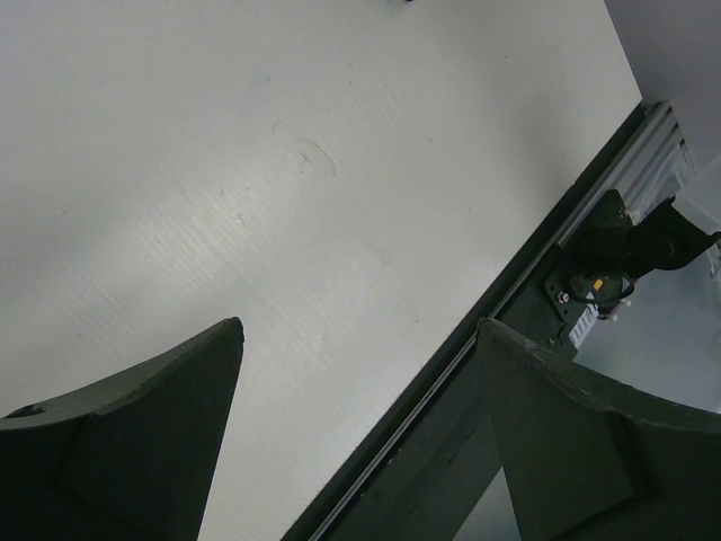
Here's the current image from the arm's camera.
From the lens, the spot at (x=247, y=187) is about 35.4 cm away.
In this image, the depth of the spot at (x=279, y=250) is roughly 36.9 cm.
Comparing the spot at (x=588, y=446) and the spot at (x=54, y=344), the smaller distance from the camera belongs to the spot at (x=588, y=446).
